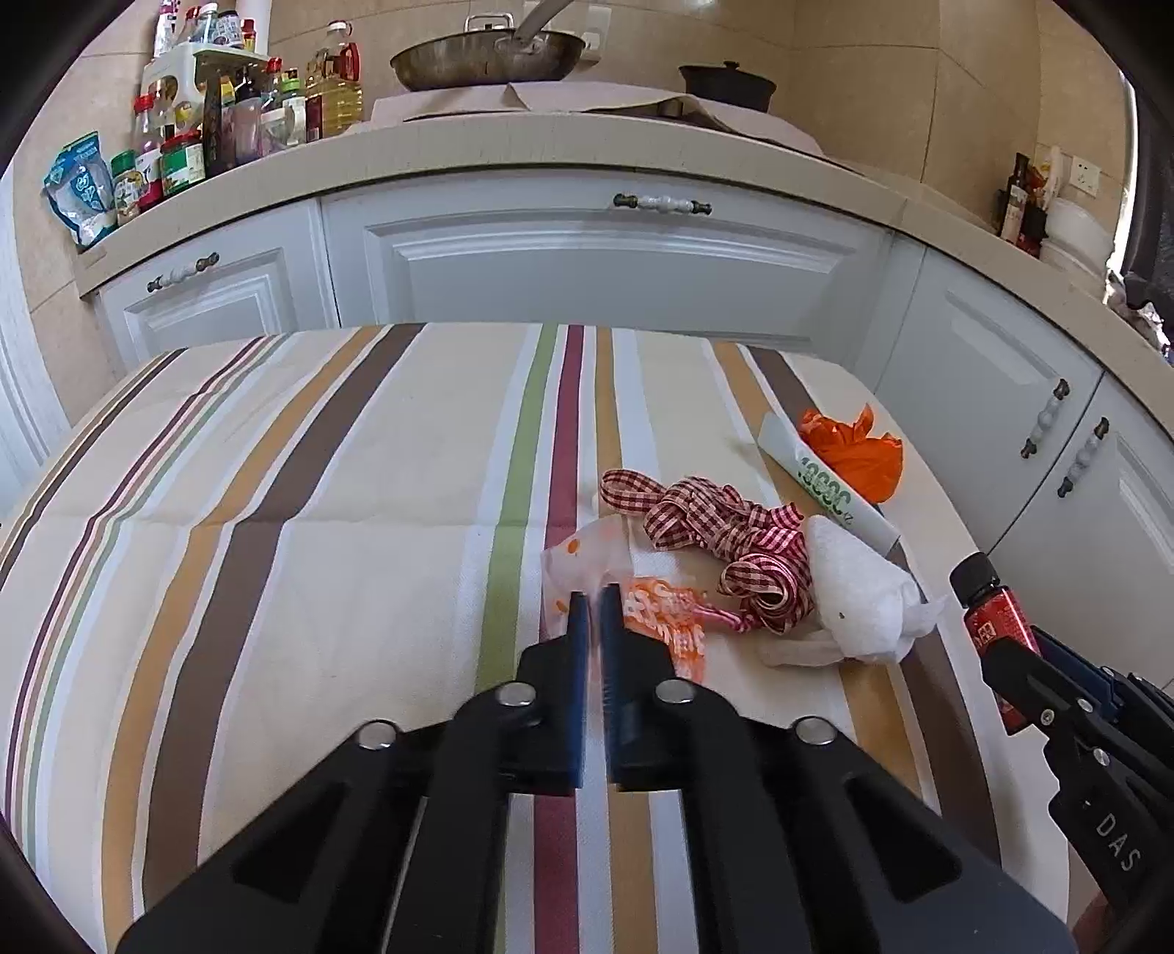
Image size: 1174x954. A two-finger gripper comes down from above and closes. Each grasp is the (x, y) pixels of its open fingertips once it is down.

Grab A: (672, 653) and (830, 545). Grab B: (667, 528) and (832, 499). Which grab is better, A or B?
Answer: A

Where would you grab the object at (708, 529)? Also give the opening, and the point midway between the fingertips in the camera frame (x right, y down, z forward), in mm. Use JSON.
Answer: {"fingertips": [[715, 651], [750, 498]], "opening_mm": 79, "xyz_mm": [54, 27, 163]}

